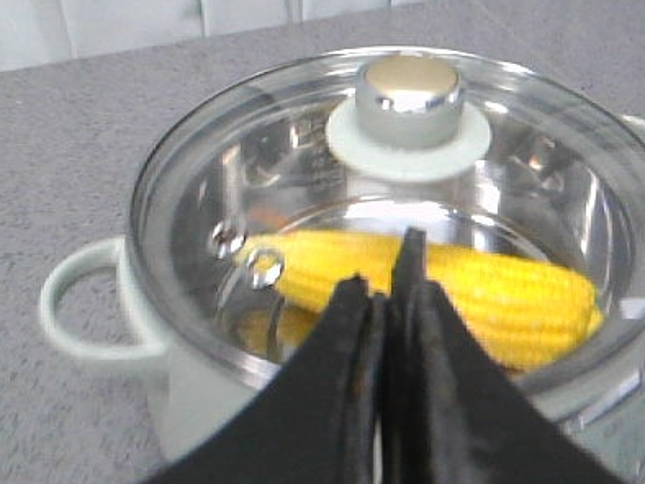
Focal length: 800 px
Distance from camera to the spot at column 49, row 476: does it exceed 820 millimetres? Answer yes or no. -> No.
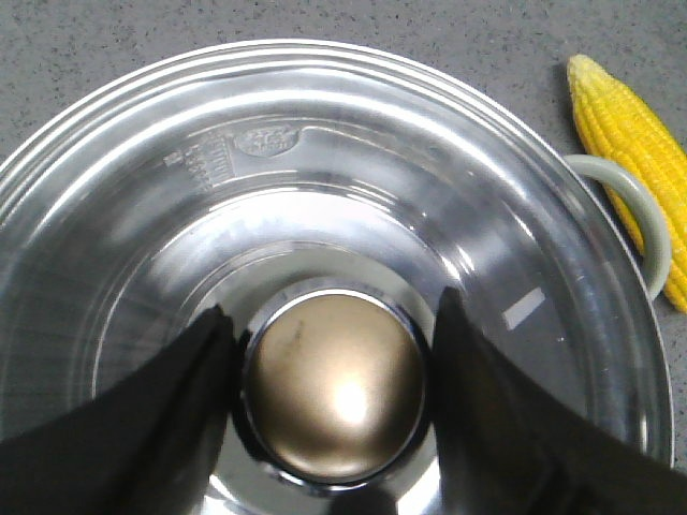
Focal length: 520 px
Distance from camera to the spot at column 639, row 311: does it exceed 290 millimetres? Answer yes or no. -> No.
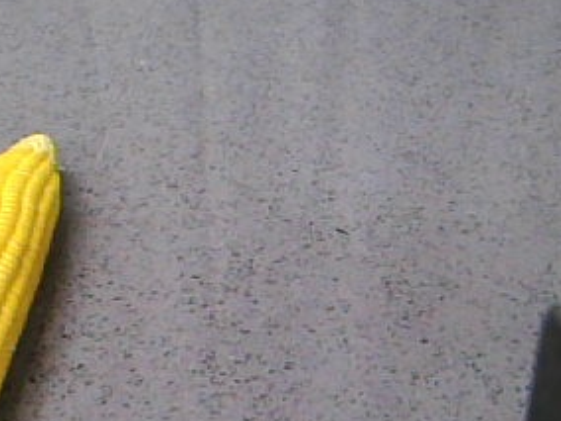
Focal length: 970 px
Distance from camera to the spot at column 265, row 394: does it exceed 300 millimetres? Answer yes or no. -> Yes.
